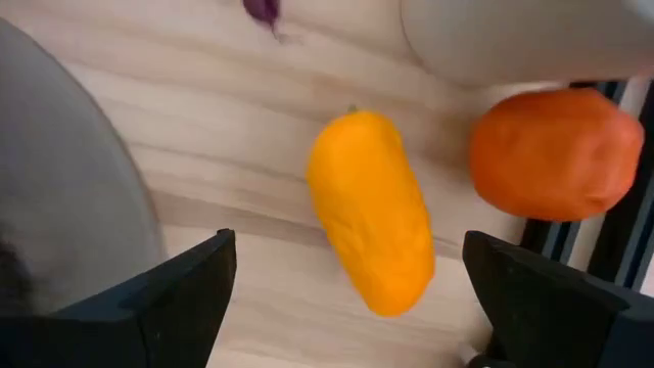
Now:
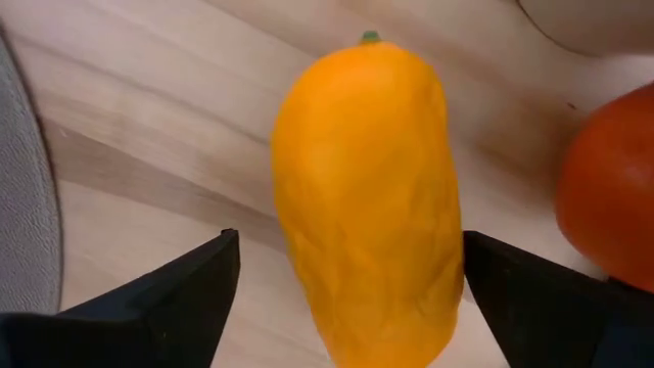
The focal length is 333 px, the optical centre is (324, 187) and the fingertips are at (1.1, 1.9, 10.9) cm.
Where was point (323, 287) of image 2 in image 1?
[354, 250]
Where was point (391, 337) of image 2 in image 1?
[397, 269]
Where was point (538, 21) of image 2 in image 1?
[435, 74]
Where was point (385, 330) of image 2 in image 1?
[393, 265]
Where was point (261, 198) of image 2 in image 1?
[291, 212]
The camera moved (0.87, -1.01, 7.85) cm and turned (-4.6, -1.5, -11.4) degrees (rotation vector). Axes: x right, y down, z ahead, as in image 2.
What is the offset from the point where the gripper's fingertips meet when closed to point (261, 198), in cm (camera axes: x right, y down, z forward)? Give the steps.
In image 1: (291, 212)
Lens distortion: small
Corrected for the turn = (291, 212) rotated by (4.6, 1.5, 11.4) degrees = (298, 179)
Shift in x = 298 − 261 = 37 px
Pixels from centre = 298 − 324 = -26 px
Depth = (focal length × move right − pixels from centre × move ahead) ÷ shift = (333 × 0.87 − (-26) × 7.85) ÷ 37 = (289.71 − (-204.1)) ÷ 37 = 493.81 ÷ 37 = 13.3 cm
Right of the camera = (x − centre x) × depth ÷ focal length = (261 − 324) × 13.3 ÷ 333 = -2.5 cm
Down from the camera = (y − centre y) × depth ÷ focal length = (198 − 187) × 13.3 ÷ 333 = 0.4 cm
From the fingertips = (right, down, depth) − fingertips = (-2.5, 0.4, 13.3) − (1.1, 1.9, 10.9) = (-3.6, -1.5, 2.4) cm
Between the fingers? no
